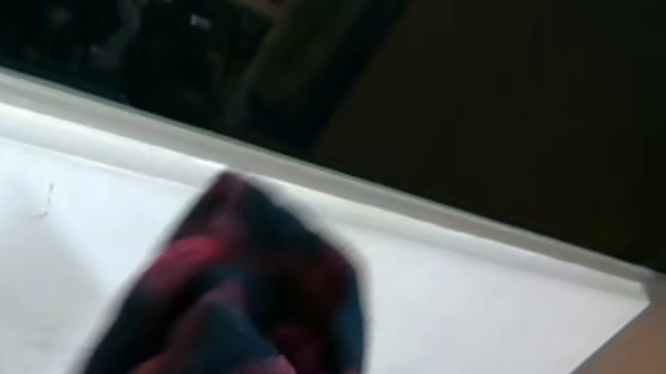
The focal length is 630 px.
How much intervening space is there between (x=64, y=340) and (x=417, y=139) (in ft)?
1.346

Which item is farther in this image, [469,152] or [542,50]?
[469,152]

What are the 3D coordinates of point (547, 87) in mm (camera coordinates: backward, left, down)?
(-706, -231, -107)

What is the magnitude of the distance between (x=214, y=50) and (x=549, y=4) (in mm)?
340

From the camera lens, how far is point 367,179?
68.8 centimetres

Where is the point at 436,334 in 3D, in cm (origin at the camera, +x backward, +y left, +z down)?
(-81.0, -13.2, 19.1)

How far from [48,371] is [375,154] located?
1.292 ft

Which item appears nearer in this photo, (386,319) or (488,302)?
(386,319)

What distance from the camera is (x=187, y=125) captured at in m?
0.522

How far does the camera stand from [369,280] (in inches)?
27.03

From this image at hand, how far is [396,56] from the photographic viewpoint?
616 mm

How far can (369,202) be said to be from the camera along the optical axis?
2.071 feet

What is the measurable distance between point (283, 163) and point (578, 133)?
1.260ft

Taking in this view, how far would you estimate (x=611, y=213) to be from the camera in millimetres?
876

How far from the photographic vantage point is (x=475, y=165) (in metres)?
0.736

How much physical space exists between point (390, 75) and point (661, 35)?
0.317m

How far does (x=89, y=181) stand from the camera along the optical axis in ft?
1.505

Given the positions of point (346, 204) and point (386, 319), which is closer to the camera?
point (346, 204)

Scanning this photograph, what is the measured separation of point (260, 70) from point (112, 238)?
0.199 m

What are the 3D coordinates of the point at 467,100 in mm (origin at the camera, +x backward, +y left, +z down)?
(-680, -140, -90)

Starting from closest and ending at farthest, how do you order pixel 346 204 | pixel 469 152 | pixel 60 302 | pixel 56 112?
pixel 56 112 < pixel 60 302 < pixel 346 204 < pixel 469 152

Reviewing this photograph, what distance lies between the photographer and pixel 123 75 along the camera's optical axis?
512mm

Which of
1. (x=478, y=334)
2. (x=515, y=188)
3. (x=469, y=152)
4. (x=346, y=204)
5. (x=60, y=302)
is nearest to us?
(x=60, y=302)
